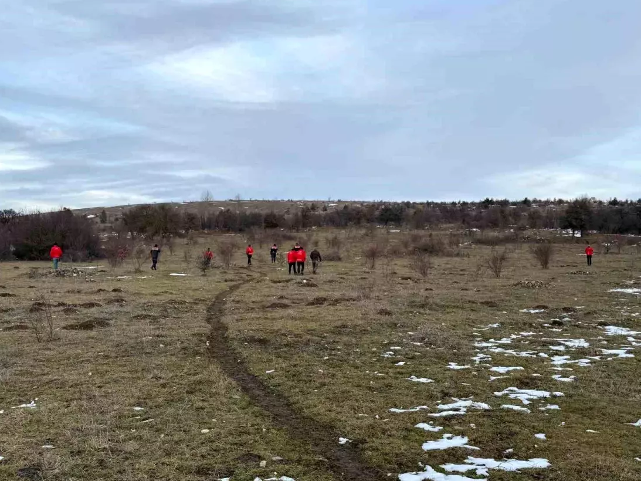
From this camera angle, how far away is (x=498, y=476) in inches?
187

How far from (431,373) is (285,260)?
29.3 m

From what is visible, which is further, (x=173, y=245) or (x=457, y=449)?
(x=173, y=245)

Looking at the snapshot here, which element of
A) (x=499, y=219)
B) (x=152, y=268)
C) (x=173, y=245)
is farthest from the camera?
(x=499, y=219)

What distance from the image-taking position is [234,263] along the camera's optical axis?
3588 centimetres

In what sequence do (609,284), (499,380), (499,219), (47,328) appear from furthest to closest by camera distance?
(499,219)
(609,284)
(47,328)
(499,380)

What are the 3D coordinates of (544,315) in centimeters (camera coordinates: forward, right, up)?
(1430, 630, -212)

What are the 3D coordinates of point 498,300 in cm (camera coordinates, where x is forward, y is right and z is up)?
(1735, 605, -205)

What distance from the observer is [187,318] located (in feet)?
47.0

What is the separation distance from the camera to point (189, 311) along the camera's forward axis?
15497mm

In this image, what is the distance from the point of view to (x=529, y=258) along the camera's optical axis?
38.4 meters

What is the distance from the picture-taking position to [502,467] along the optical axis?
16.2 ft

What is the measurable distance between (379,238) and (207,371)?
49.7 m

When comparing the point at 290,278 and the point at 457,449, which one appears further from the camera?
the point at 290,278

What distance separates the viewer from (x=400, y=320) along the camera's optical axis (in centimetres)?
1340

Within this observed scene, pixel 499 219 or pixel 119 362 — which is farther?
pixel 499 219

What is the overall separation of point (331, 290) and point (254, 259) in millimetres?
18702

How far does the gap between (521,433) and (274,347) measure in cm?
569

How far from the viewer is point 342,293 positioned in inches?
758

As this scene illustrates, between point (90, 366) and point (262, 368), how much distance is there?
9.72 feet

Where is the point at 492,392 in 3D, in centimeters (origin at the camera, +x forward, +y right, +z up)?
(735, 248, -220)

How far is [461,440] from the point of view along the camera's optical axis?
18.5 feet

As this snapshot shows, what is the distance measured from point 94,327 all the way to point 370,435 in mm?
9098
